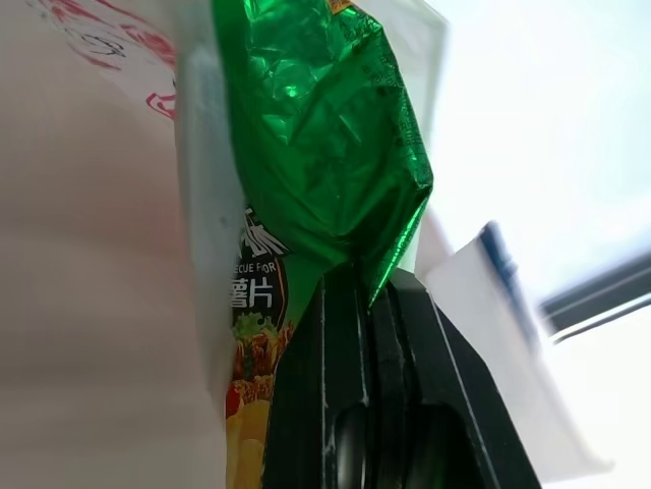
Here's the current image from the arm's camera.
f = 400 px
### How much distance separates the camera from the shiny green snack packet at [327, 123] (centimetres)? Round it.
Approx. 9 centimetres.

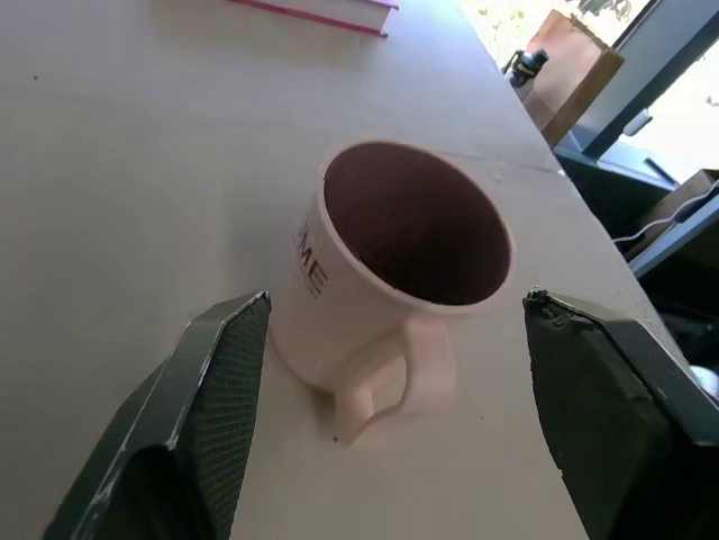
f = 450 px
### How much distance separates the camera from the spot at [329, 477] (centimetres)? Round it.
Approx. 19 centimetres.

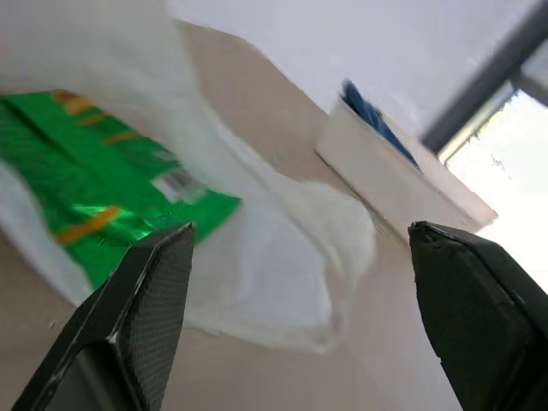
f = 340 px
### How much distance separates the camera from the green packet at [94, 193] (centimetres)? Round it.
Approx. 20 centimetres.

